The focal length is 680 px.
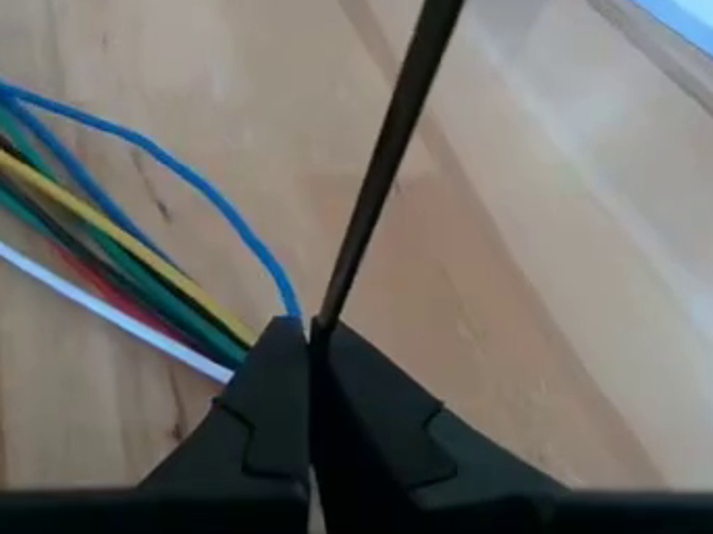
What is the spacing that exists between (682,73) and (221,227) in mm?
217

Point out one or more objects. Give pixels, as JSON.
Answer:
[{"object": "cables", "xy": [242, 335]}, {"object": "thin black zip tie strip", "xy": [414, 94]}]

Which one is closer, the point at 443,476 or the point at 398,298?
the point at 443,476

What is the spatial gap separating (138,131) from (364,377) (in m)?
0.121

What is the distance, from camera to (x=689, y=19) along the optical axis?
317 mm

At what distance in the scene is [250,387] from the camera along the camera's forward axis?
0.077 meters

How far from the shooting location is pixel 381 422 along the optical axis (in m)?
0.073

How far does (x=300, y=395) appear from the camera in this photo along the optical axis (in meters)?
0.077

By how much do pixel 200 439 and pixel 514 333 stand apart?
0.119m

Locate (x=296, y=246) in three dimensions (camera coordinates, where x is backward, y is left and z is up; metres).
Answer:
(-0.168, 0.016, 0.005)

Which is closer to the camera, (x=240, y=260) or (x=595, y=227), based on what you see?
(x=240, y=260)

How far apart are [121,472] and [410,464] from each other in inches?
2.99

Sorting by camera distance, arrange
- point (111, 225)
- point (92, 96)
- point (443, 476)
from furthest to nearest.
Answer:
1. point (92, 96)
2. point (111, 225)
3. point (443, 476)

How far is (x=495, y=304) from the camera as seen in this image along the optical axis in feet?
0.579

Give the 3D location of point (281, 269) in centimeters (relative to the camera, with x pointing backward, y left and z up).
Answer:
(-16.2, 1.8, 0.0)

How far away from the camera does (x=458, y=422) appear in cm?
7.3

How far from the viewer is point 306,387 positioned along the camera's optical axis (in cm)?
7.9

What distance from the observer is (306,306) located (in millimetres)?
157
